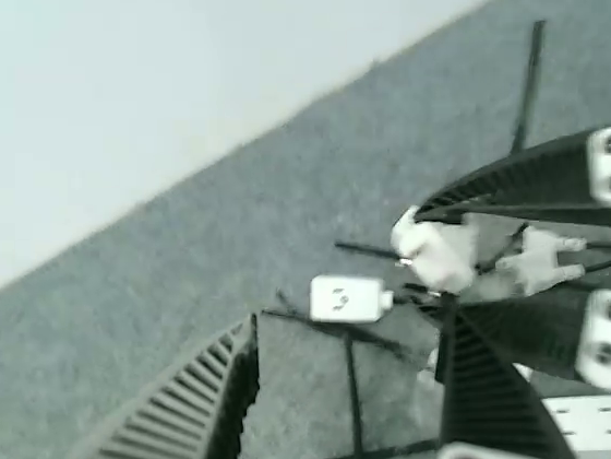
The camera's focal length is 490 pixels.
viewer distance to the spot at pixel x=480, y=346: 9.9 centimeters
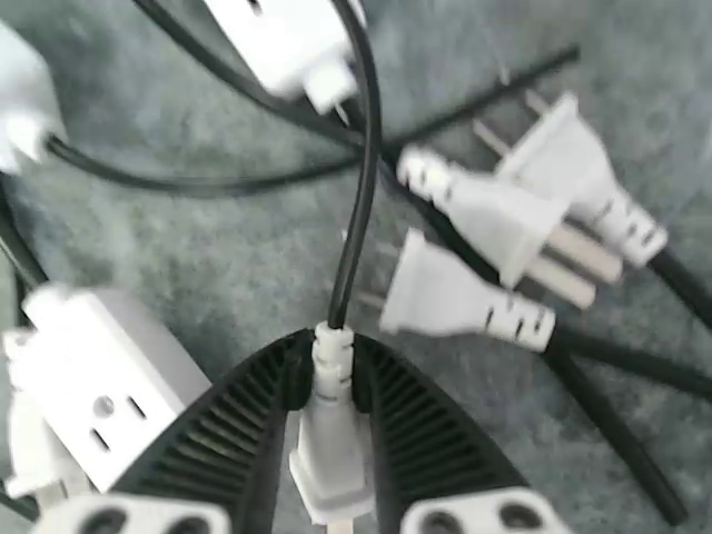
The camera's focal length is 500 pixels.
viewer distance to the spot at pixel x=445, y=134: 12.3 centimeters
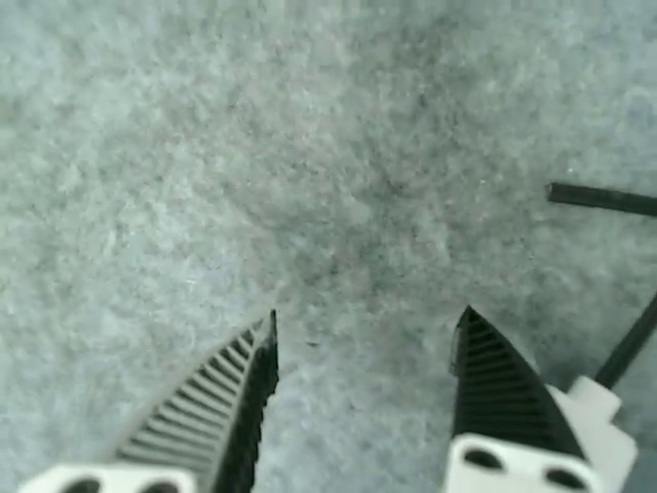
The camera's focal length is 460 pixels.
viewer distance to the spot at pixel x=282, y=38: 13.7 centimeters
